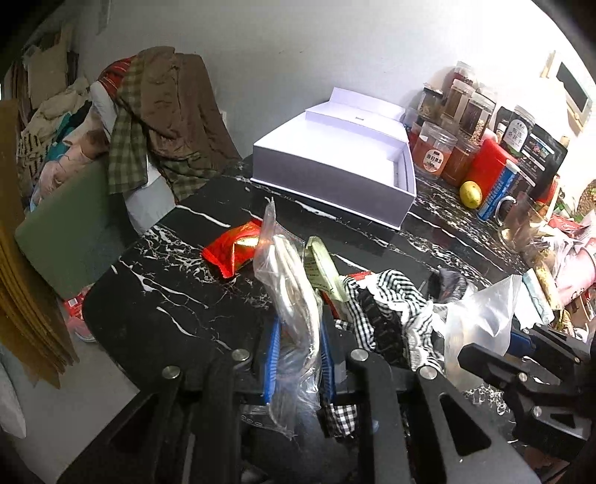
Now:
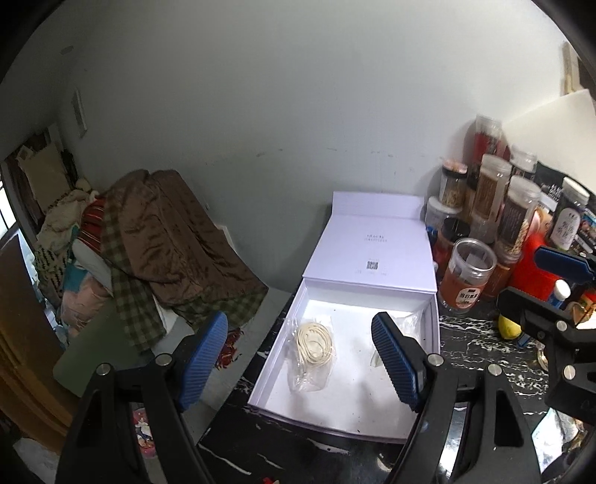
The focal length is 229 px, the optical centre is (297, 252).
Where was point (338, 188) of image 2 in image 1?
[338, 86]
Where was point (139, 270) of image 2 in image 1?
[146, 114]
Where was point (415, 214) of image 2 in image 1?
[396, 117]
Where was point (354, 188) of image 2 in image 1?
[351, 90]
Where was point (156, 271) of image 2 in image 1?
[159, 122]
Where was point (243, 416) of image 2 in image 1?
[233, 182]
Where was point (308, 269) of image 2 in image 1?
[310, 109]
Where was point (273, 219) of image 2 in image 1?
[273, 106]
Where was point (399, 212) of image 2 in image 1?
[384, 112]
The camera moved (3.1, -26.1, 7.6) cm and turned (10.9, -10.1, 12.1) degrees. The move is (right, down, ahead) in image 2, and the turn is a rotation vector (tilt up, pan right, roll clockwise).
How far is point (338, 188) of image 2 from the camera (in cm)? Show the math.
Same point in image 1: (338, 86)
Lens distortion: too large to triangulate
Depth by eye ≈ 55.9 cm
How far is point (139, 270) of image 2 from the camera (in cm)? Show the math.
Same point in image 1: (146, 114)
Lens distortion: too large to triangulate
Depth by eye ≈ 53.5 cm
